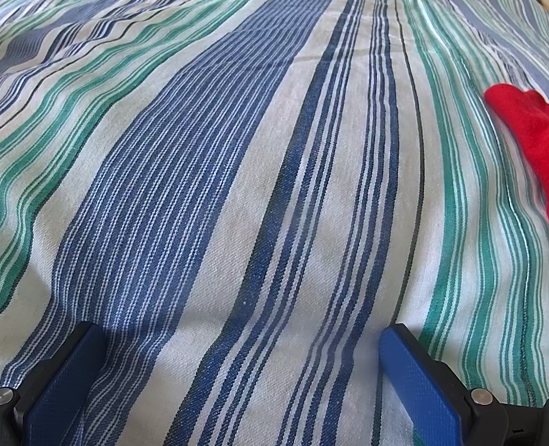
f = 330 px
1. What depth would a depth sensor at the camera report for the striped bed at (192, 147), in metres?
0.121 meters
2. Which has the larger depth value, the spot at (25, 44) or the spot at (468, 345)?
the spot at (25, 44)
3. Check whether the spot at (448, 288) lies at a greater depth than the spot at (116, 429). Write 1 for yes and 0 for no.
1
